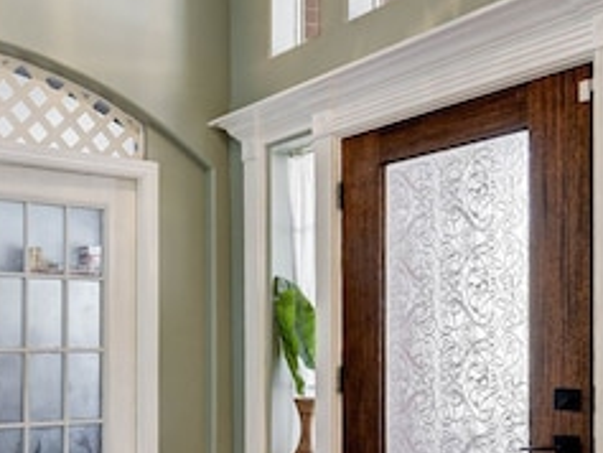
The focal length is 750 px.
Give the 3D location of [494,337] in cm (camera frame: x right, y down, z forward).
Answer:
(65, 41, 289)

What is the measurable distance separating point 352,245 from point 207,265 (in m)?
0.84

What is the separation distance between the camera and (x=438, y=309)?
305cm

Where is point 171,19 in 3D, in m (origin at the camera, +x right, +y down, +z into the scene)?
(-0.66, -1.01, 3.84)

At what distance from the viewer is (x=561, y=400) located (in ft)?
8.73

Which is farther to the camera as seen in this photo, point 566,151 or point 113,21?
point 113,21

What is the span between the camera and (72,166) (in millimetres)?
3387

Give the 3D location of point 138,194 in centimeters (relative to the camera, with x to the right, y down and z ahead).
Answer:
(-80, -16, 366)

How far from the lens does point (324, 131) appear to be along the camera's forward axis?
137 inches

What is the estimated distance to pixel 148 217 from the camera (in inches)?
143

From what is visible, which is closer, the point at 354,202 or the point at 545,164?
the point at 545,164

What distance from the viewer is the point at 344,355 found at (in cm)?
332

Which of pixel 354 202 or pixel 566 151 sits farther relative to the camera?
pixel 354 202

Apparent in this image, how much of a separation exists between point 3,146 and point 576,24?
2142mm

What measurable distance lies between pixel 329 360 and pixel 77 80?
171cm

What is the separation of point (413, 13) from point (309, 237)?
3.57ft

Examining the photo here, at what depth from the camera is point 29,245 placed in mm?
3273

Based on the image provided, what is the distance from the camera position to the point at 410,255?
3.15 meters

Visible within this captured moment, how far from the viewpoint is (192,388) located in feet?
12.2

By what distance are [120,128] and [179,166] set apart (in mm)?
356

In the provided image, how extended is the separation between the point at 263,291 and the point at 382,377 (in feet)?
2.61
